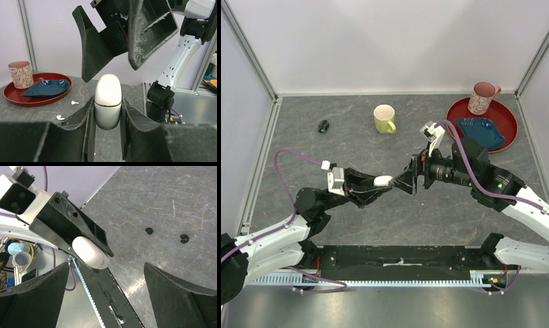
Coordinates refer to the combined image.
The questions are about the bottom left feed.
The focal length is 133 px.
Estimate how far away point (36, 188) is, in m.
0.20
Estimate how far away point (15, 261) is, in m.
0.73
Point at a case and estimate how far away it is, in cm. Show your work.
Pixel: (88, 253)
Edges: (74, 239), (105, 267)
Size in pixels = √((105 - 74)² + (267 - 239)²) = 42 px
Actual size ≈ 5.5 cm
Depth = focal length × actual size / size in pixels = 133 × 5.5 / 42 = 17.4 cm
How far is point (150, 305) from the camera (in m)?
0.39
